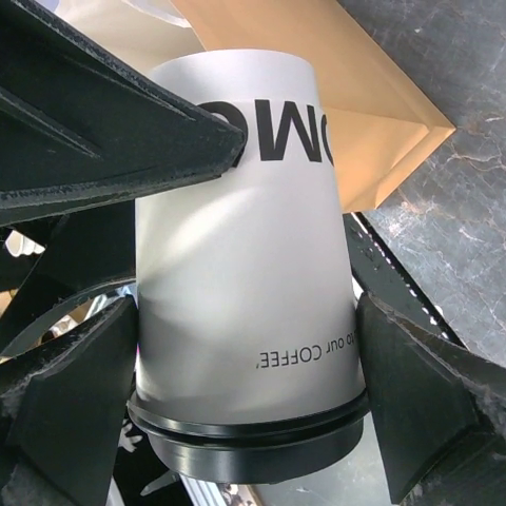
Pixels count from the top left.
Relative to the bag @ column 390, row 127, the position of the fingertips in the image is lower.
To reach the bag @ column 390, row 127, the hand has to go right.
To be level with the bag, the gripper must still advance 21.2 cm.
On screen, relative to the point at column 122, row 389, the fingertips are higher.
